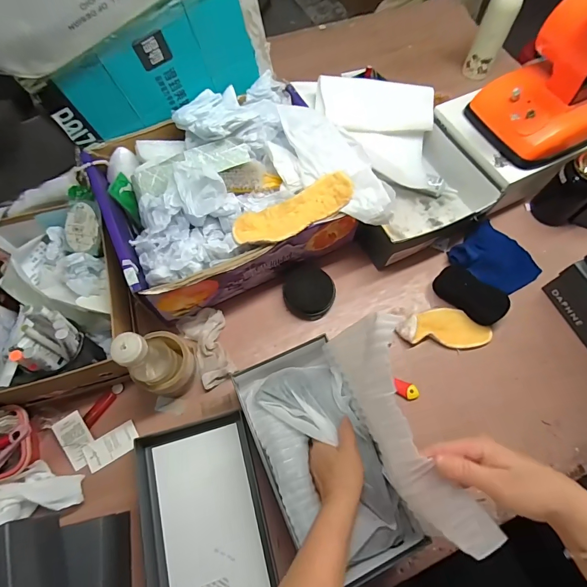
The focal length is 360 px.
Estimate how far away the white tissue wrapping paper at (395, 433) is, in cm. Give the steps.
Opposite edges: (357, 320), (476, 559)
Actual span ≈ 31.3 cm
Span in the image = √((476 - 357)² + (559 - 320)²) = 267 px
Depth = focal length × actual span / span in the image = 360 × 31.3 / 267 = 42.2 cm
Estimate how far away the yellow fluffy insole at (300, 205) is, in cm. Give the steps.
Opposite edges: (234, 241), (352, 185)
Actual span ≈ 20.2 cm
Span in the image = √((352 - 234)² + (241 - 185)²) = 131 px
Depth = focal length × actual span / span in the image = 360 × 20.2 / 131 = 55.5 cm
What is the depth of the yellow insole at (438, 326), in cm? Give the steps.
Opposite edges: (398, 325), (493, 334)
Actual span ≈ 16.7 cm
Span in the image = √((493 - 398)² + (334 - 325)²) = 95 px
Depth = focal length × actual span / span in the image = 360 × 16.7 / 95 = 63.3 cm
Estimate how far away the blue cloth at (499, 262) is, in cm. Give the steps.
Opposite edges: (464, 238), (527, 285)
Actual span ≈ 14.9 cm
Span in the image = √((527 - 464)² + (285 - 238)²) = 79 px
Depth = focal length × actual span / span in the image = 360 × 14.9 / 79 = 67.9 cm
